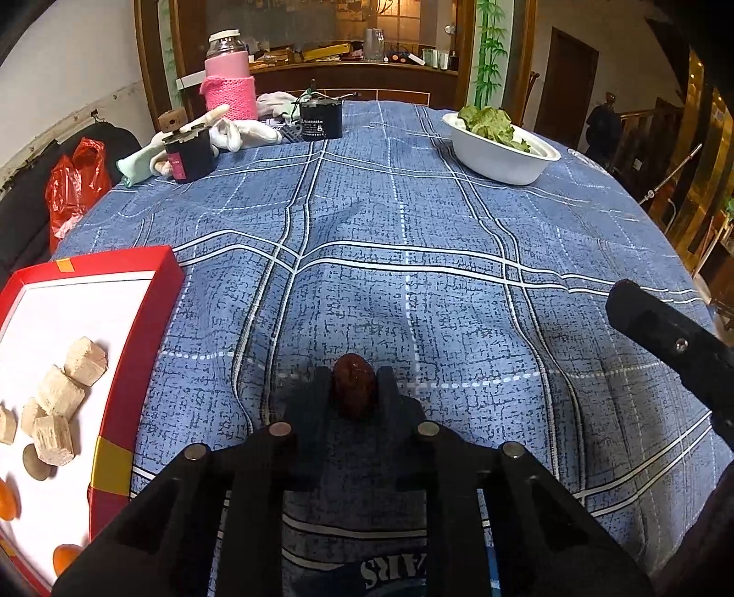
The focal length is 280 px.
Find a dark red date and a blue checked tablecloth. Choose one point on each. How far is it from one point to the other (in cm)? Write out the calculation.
Dark red date: pixel (353, 387), depth ≈ 11.1 cm
Blue checked tablecloth: pixel (413, 294), depth ≈ 15.6 cm
Gap across the image ≈ 5.1 cm
Depth gap = 15.6 − 11.1 = 4.5 cm
Total distance = √(gap across the image² + depth gap²) = √(5.1² + 4.5²) = 6.8 cm
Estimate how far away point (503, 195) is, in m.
0.25
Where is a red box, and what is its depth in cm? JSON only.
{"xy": [132, 349], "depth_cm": 10.8}
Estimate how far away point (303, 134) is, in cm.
32.6
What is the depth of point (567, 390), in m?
0.11
